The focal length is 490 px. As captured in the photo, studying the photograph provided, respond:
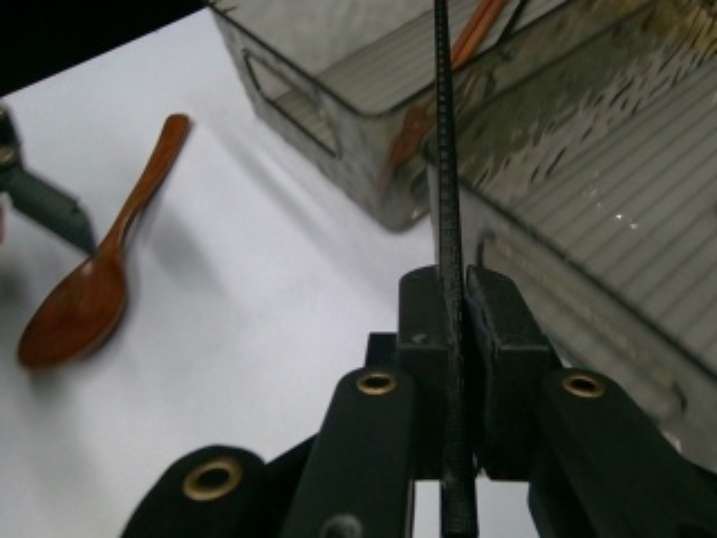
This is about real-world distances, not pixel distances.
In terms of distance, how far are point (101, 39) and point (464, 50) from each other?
31.5cm

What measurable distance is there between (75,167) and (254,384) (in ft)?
0.691

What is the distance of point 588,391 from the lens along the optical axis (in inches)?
2.58

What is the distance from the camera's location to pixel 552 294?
155mm

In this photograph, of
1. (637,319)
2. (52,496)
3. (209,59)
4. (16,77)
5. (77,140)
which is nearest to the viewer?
(637,319)

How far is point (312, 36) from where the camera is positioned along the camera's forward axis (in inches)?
12.77

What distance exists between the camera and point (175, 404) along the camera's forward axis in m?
0.221

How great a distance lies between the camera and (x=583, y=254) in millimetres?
224

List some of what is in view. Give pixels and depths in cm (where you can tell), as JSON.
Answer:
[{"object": "brown wooden spoon", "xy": [86, 303], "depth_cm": 25.2}, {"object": "thin black chopstick", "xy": [444, 135]}]

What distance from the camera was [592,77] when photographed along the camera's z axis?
21.9 cm

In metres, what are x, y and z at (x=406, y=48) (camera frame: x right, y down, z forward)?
(0.035, -0.157, 0.343)

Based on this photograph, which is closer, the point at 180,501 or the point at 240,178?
the point at 180,501

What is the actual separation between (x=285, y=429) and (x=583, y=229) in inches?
6.62

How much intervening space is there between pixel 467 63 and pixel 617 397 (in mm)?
172

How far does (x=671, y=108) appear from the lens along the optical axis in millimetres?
269

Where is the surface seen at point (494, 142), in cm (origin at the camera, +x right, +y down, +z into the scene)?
(5.8, -5.4, 20.3)

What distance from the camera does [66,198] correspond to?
0.204 meters

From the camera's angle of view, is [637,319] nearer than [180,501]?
No
